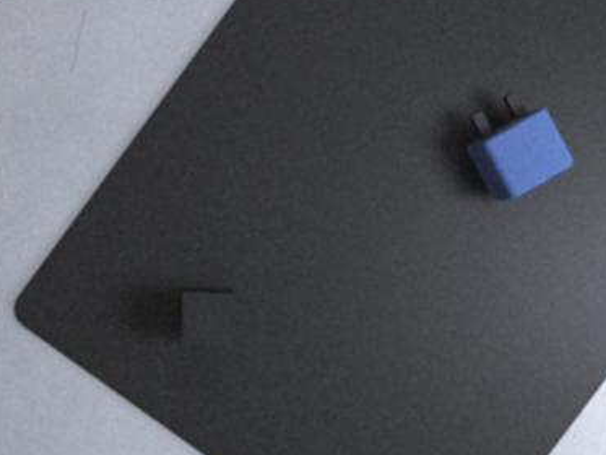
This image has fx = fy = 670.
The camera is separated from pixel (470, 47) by 41 cm.
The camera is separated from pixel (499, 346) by 41 cm.
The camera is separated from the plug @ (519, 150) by 39 cm.
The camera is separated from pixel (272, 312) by 39 cm.
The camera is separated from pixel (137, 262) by 38 cm.
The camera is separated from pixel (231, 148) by 39 cm.
